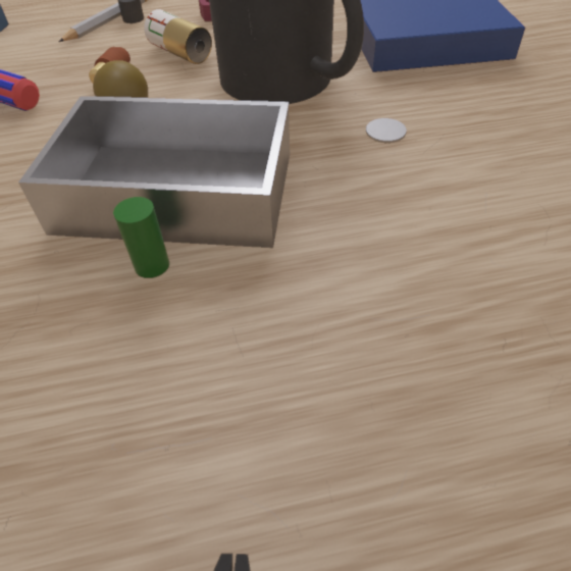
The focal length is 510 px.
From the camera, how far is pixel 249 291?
0.778 feet

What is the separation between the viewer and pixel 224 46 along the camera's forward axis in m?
0.328

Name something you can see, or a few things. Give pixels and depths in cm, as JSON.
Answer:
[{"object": "box", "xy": [437, 33], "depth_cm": 35.5}, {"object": "coin", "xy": [385, 131], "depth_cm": 31.6}, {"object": "mug", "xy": [281, 47], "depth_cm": 31.5}, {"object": "battery", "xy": [178, 36], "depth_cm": 37.0}, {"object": "cylinder", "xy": [142, 237], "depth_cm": 22.4}, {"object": "tray", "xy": [165, 157], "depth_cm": 30.3}]

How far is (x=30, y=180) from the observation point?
0.791ft

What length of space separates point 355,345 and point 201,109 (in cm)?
16.1

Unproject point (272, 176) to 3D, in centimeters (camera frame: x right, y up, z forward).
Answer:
(-0.6, 5.1, 23.7)

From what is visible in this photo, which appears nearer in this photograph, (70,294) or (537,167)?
(70,294)

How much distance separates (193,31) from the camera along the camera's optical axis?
0.367 metres

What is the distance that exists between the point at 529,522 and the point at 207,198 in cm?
17.9

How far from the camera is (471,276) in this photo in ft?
0.783

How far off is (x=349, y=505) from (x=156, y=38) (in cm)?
35.9

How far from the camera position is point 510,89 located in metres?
0.348

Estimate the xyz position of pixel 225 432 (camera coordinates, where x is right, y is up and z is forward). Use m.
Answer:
(-0.022, -0.055, 0.192)

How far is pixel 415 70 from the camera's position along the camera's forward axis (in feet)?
1.211

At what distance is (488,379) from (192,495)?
0.399 ft

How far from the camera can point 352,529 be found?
0.168 m

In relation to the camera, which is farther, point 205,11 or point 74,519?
point 205,11

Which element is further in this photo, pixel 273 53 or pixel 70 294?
pixel 273 53
